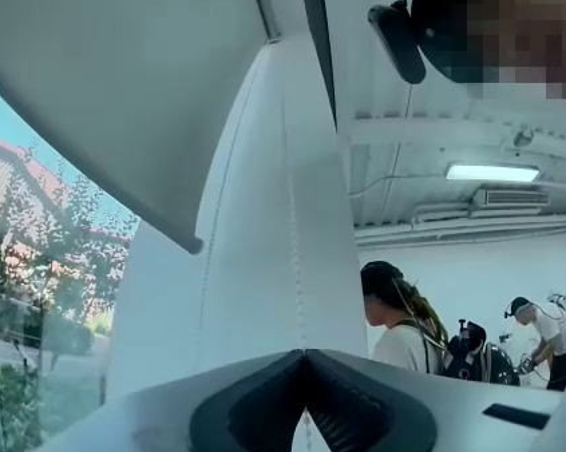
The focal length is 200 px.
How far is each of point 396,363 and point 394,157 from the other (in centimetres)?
181.3

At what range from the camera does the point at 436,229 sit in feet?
6.687

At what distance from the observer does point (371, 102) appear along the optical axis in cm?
131.7

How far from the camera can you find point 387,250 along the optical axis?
97.72 inches

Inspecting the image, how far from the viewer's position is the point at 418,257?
7.571 feet

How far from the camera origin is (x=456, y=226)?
196.3 cm

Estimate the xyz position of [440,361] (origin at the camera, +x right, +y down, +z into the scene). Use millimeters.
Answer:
(425, 358, 375)

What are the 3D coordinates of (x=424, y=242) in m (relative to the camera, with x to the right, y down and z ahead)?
(1.891, 0.186, 2.325)

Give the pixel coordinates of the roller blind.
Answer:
(95, 44)

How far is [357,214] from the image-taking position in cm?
253.2

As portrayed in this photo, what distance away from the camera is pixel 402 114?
1349 mm

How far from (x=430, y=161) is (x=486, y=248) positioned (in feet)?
5.673

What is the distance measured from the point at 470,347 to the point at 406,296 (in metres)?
0.245

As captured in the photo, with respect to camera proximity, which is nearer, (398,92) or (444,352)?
(444,352)

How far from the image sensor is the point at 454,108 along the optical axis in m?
1.193

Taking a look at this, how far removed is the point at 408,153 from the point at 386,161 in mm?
225

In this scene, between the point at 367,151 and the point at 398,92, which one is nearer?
the point at 398,92

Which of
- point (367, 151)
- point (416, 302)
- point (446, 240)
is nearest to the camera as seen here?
point (416, 302)
